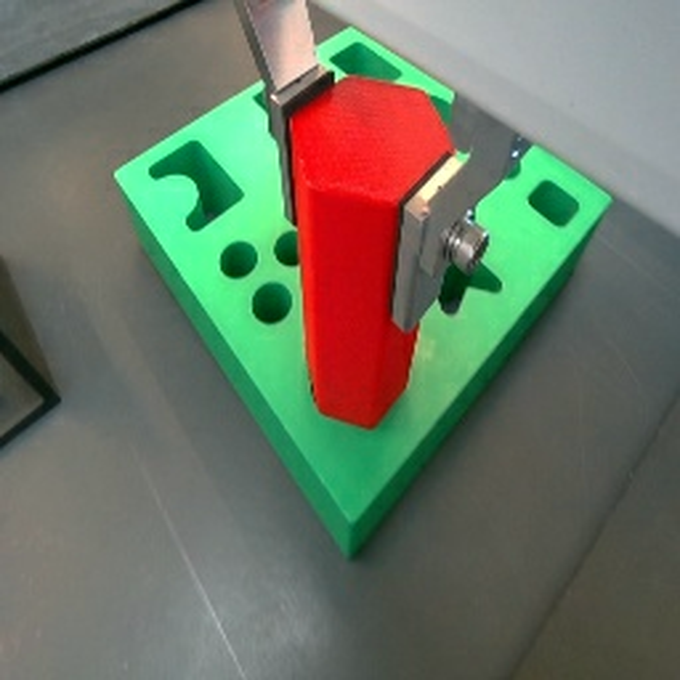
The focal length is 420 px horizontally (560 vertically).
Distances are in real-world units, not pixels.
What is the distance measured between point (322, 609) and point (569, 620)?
0.115m

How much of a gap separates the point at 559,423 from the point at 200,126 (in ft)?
0.908

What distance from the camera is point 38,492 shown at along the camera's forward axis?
22.6 cm

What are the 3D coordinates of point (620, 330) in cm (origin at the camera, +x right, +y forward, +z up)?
(19.4, 27.6, 0.5)

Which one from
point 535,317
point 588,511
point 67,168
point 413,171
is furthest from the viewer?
point 67,168

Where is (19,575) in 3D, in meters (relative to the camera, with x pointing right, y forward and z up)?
(-0.158, 0.208, -0.090)

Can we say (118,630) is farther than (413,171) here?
Yes

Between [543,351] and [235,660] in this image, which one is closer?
[235,660]

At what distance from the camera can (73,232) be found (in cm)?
31.3

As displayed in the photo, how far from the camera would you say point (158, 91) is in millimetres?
393

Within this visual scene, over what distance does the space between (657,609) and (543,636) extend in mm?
53

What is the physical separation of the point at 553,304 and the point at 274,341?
0.198 metres

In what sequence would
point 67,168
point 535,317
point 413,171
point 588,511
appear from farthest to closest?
1. point 67,168
2. point 535,317
3. point 588,511
4. point 413,171

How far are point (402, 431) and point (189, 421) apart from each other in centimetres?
12.9

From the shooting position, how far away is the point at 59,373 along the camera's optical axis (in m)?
0.259

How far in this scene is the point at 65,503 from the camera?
0.224m

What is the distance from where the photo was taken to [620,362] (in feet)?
0.871

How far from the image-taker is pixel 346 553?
20.7cm

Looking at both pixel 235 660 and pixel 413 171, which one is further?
pixel 235 660

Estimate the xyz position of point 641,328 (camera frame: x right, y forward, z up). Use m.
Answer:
(0.209, 0.278, 0.006)

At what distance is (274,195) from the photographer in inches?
10.17

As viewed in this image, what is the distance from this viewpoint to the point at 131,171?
268 mm

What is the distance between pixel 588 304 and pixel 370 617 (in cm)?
21.7
